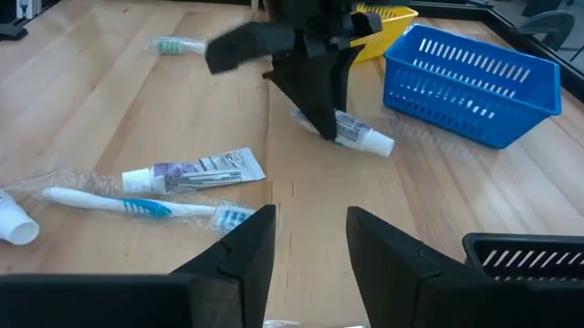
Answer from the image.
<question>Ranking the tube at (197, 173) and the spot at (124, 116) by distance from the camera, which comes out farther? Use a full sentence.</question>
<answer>Of the tube at (197, 173) and the spot at (124, 116), the one with the larger depth is the spot at (124, 116).</answer>
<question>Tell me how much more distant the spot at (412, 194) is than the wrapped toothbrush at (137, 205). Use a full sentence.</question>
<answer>In this image, the spot at (412, 194) is behind the wrapped toothbrush at (137, 205) by roughly 3.7 centimeters.</answer>
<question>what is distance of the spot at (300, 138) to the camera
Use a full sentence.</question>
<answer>In this image, the depth of the spot at (300, 138) is roughly 27.6 centimeters.</answer>
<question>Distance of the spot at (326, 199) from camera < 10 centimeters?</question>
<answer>No.</answer>
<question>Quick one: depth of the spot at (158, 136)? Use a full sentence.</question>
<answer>Seen from the camera, the spot at (158, 136) lies at a depth of 26.4 centimeters.</answer>
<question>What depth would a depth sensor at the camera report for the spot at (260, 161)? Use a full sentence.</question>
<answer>The distance between the lens and the spot at (260, 161) is 25.2 centimeters.</answer>
